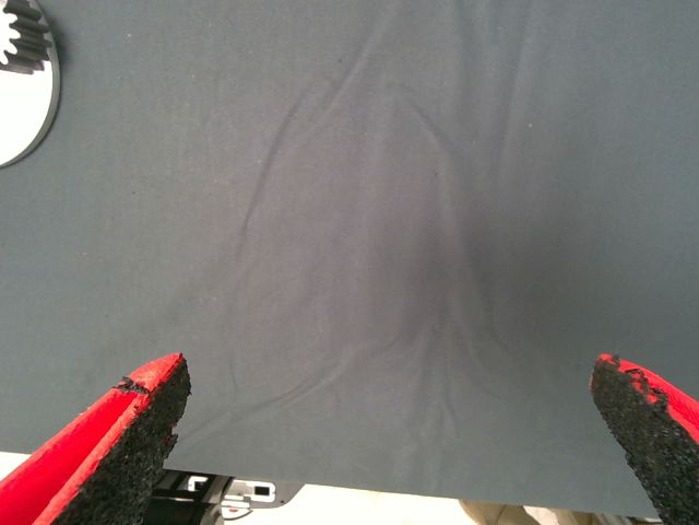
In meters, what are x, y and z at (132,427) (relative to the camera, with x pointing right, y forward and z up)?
(-0.040, 0.073, -0.030)

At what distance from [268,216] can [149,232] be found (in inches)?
3.34

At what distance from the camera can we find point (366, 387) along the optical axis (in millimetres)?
322

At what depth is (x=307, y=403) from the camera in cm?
32.7

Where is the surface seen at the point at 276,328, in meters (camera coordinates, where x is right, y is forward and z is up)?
(-0.058, 0.309, -0.053)

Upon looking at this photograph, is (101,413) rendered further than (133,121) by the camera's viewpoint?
No

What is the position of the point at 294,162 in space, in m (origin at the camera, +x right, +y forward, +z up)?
(-0.041, 0.277, 0.062)

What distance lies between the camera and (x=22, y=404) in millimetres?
333

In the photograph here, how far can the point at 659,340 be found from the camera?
306 millimetres

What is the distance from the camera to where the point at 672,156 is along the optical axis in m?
0.272

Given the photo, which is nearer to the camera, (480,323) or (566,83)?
(566,83)

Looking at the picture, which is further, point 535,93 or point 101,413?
point 535,93

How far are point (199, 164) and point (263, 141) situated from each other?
4.6 centimetres

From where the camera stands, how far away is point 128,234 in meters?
0.291

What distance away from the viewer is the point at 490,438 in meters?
0.331

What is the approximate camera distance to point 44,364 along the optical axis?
32.2 cm

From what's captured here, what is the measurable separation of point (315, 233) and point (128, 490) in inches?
8.82

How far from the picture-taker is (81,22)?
0.846 feet

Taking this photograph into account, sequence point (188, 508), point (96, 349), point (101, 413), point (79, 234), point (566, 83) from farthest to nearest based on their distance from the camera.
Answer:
1. point (188, 508)
2. point (96, 349)
3. point (79, 234)
4. point (566, 83)
5. point (101, 413)

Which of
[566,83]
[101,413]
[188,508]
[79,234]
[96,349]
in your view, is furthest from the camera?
[188,508]

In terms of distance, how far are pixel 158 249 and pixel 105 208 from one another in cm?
4.5

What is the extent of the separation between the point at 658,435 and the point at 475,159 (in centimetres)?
22.2

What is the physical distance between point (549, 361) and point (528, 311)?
45 millimetres
